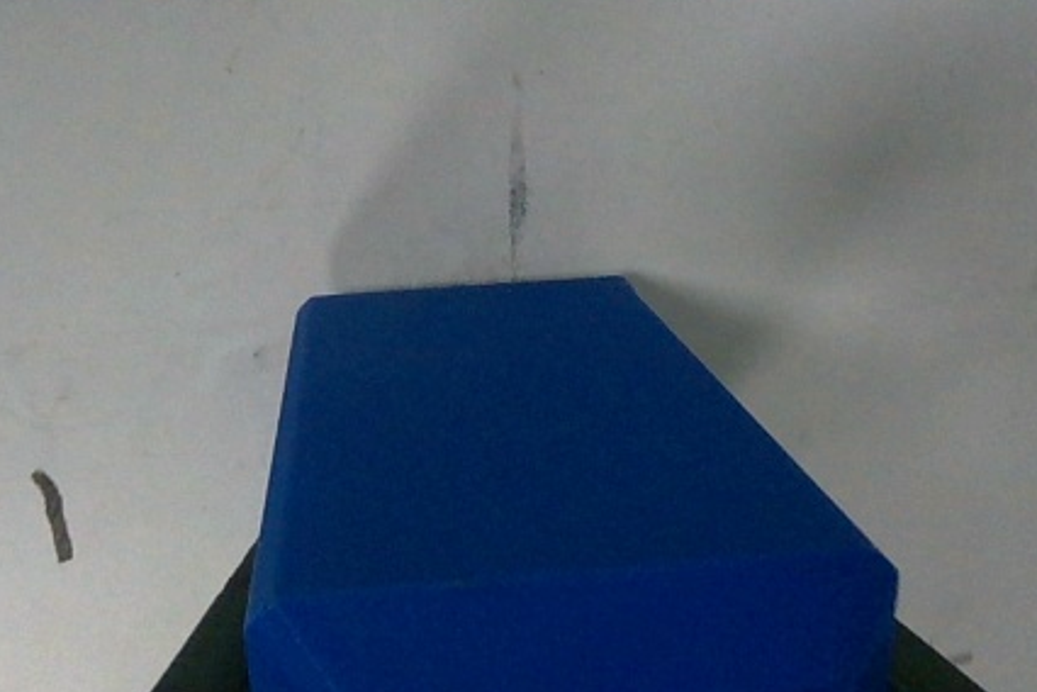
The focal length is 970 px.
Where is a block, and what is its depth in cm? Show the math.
Position in the image: (568, 632)
Endpoints: (251, 588), (894, 588)
Size in pixels = 894 − 251 = 643 px
Actual size ≈ 4.4 cm
Distance from the camera = focal length × actual size / size in pixels = 970 × 4.4 / 643 = 6.6 cm
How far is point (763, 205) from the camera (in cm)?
14.0
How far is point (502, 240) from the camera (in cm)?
13.8
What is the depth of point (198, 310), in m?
0.139
